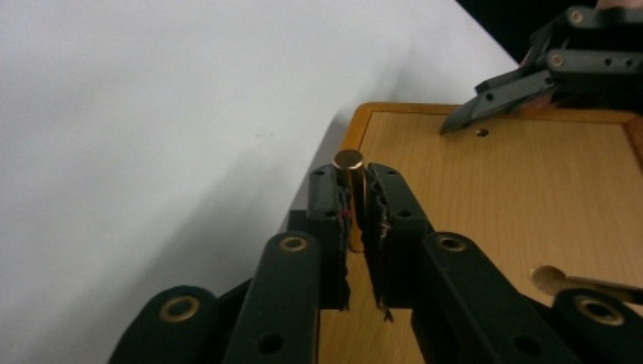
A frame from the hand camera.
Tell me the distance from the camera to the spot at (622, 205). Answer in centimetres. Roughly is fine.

11 centimetres

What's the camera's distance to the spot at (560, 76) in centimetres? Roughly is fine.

13 centimetres

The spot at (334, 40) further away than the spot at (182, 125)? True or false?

true

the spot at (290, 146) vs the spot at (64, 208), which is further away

the spot at (290, 146)

